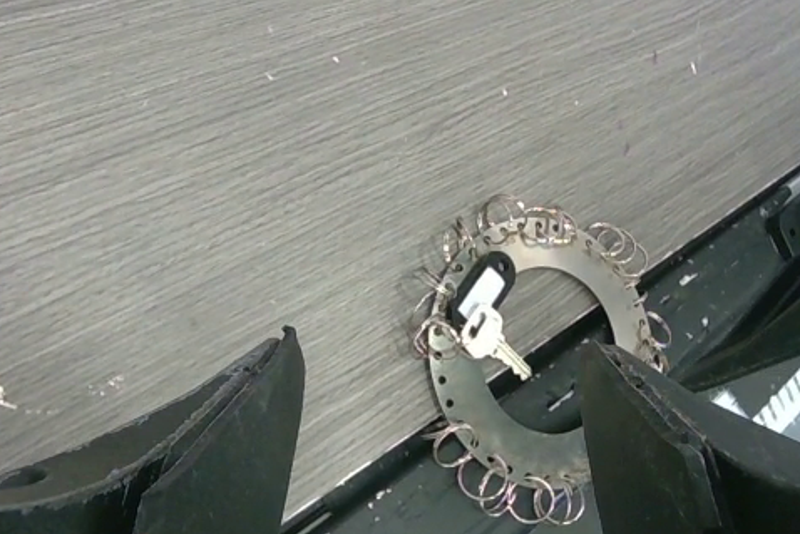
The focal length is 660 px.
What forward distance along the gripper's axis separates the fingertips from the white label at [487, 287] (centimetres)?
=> Around 12.3 centimeters to go.
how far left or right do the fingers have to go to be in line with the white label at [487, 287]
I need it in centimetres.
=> Roughly 1.9 centimeters right.
